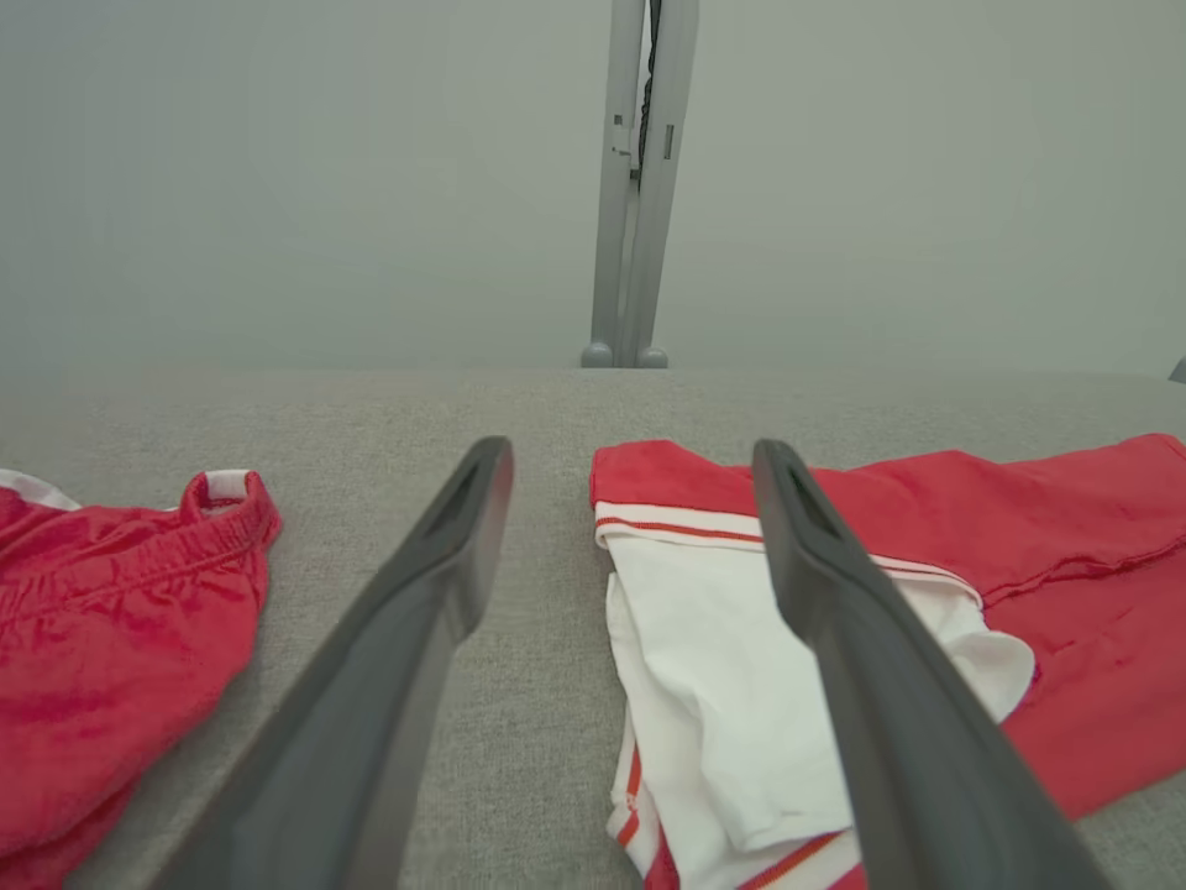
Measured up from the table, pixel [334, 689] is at 14.0 cm.
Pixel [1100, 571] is 0.0 cm above the table.
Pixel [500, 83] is 16.4 cm above the table.
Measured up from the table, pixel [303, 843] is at 13.6 cm.
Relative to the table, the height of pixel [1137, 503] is 1.6 cm.
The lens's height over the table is 19.6 cm.
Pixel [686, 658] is 1.6 cm above the table.
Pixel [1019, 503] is 1.9 cm above the table.
